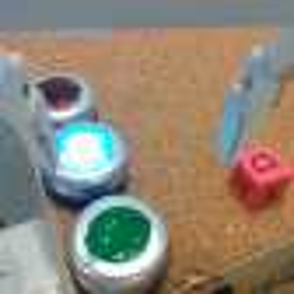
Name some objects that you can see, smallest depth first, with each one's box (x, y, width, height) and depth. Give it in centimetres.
- green button light: [84, 206, 66, 56], 23.6 cm
- red letter cube: [228, 144, 66, 66], 28.0 cm
- glowing blue button light: [56, 126, 56, 46], 28.1 cm

